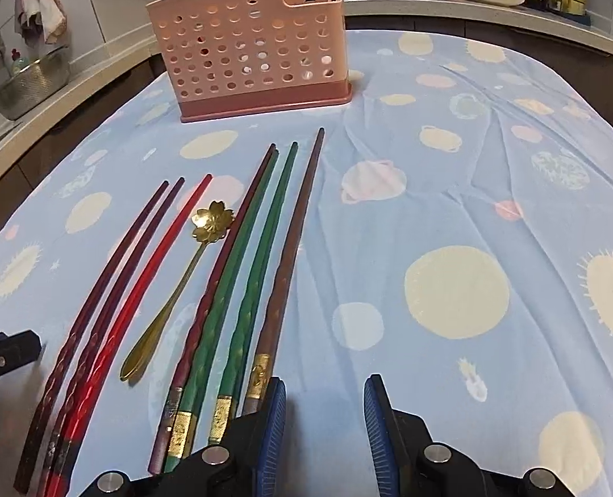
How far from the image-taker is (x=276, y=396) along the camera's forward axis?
106 mm

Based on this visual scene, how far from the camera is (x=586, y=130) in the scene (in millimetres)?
262

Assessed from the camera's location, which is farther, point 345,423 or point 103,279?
point 103,279

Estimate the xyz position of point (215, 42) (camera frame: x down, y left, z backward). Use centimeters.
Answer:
(-19.9, 8.6, -28.6)

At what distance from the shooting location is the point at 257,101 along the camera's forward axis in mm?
329

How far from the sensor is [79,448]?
0.12 m

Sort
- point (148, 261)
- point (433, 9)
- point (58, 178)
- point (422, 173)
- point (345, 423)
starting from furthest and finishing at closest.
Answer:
point (433, 9), point (58, 178), point (422, 173), point (148, 261), point (345, 423)

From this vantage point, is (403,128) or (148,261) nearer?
(148,261)

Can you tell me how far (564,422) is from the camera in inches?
3.90

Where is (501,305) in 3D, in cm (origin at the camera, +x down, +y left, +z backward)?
(2.4, -9.0, -14.3)

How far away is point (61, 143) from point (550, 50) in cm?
110.1

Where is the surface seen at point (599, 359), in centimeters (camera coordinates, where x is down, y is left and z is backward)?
(4.5, -13.4, -11.3)

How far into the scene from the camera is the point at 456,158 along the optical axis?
0.757 ft

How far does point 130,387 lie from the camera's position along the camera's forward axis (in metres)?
0.14

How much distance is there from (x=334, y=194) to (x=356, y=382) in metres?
0.12

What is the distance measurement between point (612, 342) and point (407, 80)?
33.7 centimetres

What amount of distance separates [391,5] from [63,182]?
2.382 ft

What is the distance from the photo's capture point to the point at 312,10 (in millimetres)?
258

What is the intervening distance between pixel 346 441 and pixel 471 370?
0.06 metres

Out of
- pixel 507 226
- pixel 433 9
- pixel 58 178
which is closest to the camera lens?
pixel 507 226

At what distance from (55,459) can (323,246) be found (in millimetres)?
180

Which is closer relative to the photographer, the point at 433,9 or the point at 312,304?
the point at 312,304

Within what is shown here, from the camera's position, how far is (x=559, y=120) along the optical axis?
27.4cm
